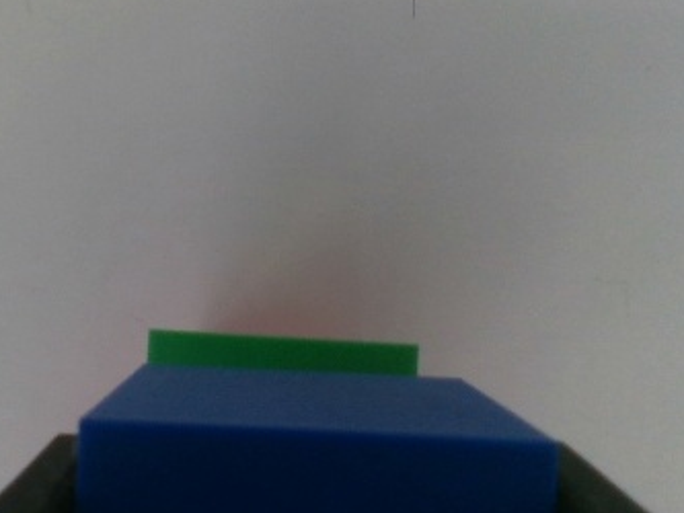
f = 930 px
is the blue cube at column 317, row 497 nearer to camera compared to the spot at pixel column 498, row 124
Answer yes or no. yes
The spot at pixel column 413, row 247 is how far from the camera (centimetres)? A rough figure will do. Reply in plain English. The z-distance from the camera to the spot at pixel column 413, row 247 is 27 centimetres.
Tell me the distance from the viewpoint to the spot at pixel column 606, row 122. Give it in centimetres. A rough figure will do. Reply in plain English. Looking through the camera, the spot at pixel column 606, row 122 is about 29 centimetres away.
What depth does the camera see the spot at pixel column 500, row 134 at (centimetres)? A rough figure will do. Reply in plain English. The camera is separated from the spot at pixel column 500, row 134 by 28 centimetres.
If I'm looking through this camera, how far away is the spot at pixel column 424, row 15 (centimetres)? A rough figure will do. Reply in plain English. Relative to the camera, the spot at pixel column 424, row 15 sits at a depth of 28 centimetres.
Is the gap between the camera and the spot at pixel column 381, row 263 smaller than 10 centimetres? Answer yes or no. no
